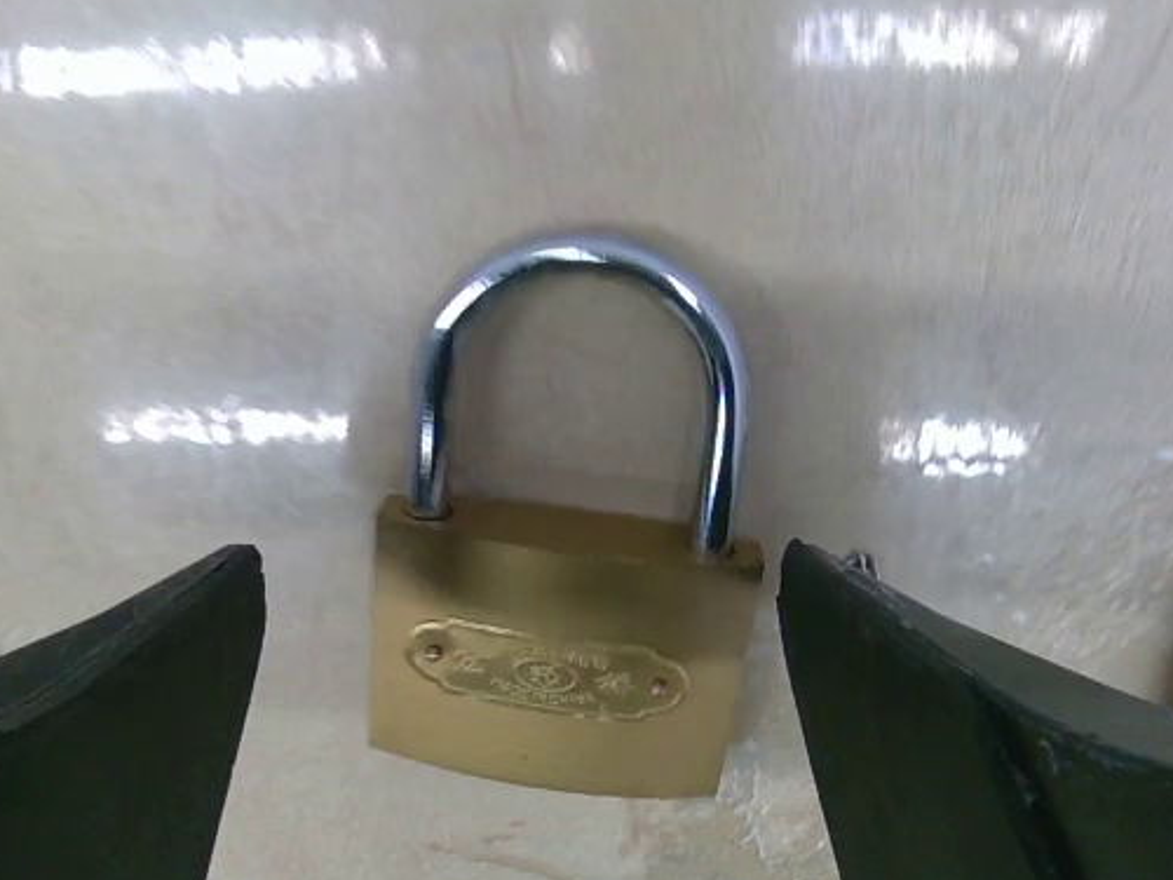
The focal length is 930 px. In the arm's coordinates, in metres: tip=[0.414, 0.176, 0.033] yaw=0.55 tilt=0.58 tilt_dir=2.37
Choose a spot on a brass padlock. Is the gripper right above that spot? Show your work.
Brass padlock: at (559, 646)
Going straight down, the gripper lands at: (524, 552)
Gap right in the picture ≈ 0.006 m
Gap up in the picture ≈ -0.018 m
Picture right, in the arm's axes = (cos(yaw), sin(yaw)) = (cos(0.55), sin(0.55)) = (0.853, 0.523)
Picture up, in the arm's axes = (-sin(yaw), cos(yaw)) = (-0.523, 0.853)
Move = gap right × picture right + gap up × picture up = 0.006 × (0.853, 0.523) + (-0.018) × (-0.523, 0.853) = (0.015, -0.012) m
New position = tip + move = (0.414, 0.176) + (0.015, -0.012) = (0.429, 0.164) m
Distance to move = √(0.015² + (-0.012)²) = 0.019 m
Lined up (within 0.02 m)? 0.019 < 0.02, so yes
